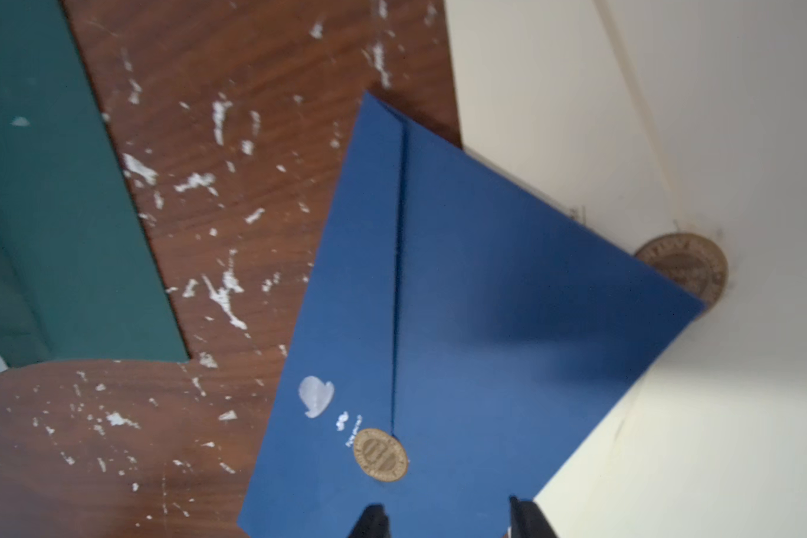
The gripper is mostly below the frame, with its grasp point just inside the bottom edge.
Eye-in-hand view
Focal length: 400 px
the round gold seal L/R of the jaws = left
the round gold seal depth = 16.5 cm
